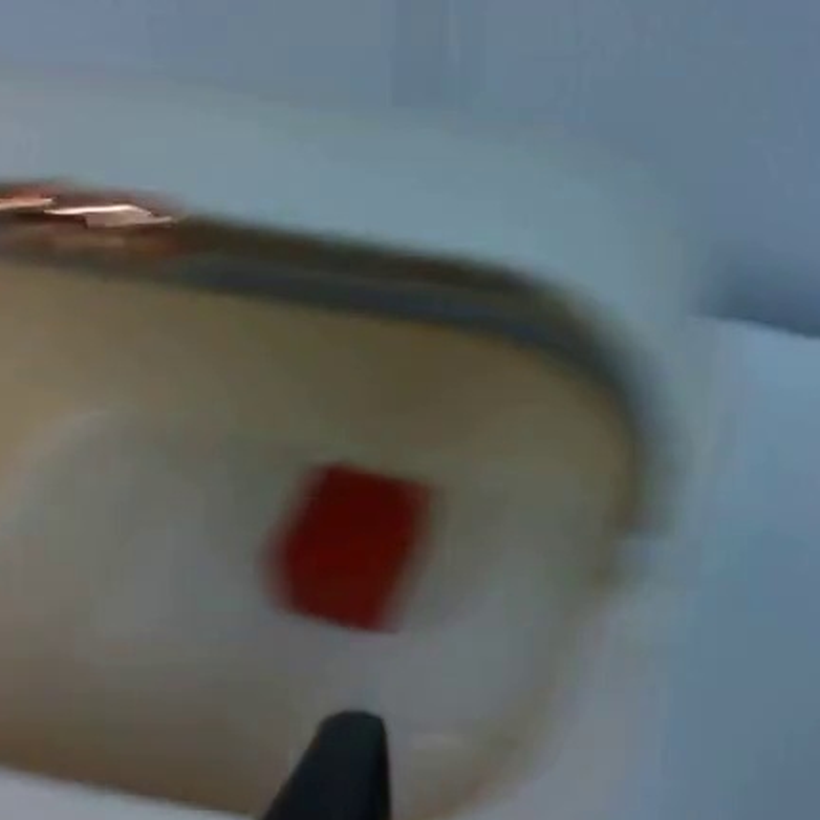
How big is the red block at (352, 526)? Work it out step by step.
Actual span: about 6.3 cm
Endpoints: (322, 617), (370, 474)
Span in pixels = sqrt((370 - 322)^2 + (617 - 474)^2) = 151 px
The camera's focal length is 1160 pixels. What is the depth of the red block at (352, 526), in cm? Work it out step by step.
Distance from the camera = focal length * actual span / span in pixels = 1160 * 6.3 / 151 = 48.4 cm
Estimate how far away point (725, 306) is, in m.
0.638
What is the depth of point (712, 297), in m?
0.635
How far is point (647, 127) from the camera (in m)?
0.562
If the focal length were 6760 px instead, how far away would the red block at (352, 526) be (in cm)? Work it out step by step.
Distance from the camera = focal length * actual span / span in pixels = 6760 * 6.3 / 151 = 282.0 cm
